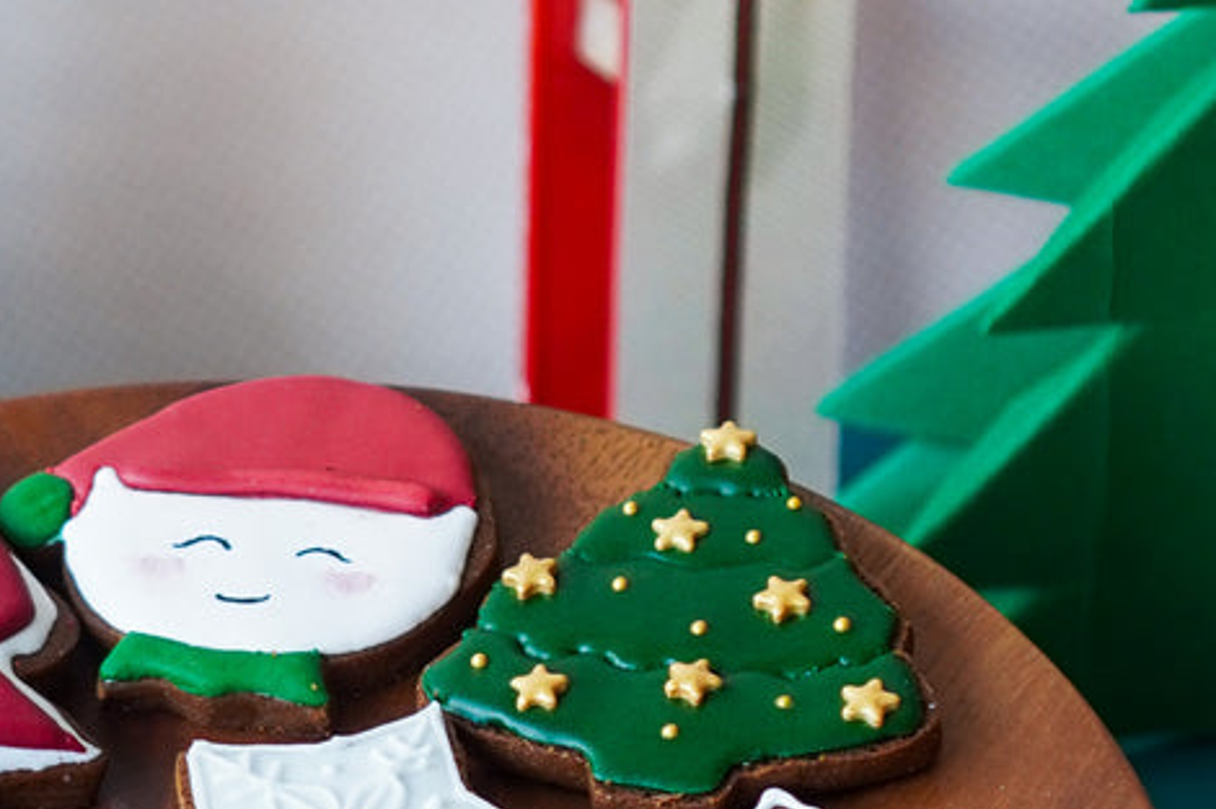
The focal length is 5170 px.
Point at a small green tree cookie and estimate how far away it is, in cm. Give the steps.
Location: (689, 650)
Opposite edges: (430, 665), (906, 639)
Apparent size = √((906 - 430)² + (665 - 639)²) = 477 px
Physical size ≈ 7.4 cm
Depth = focal length · physical size / apparent size = 5170 · 7.4 / 477 = 80.2 cm
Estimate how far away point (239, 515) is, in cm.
83.2
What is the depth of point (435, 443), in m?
0.845
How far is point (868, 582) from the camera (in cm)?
82.2
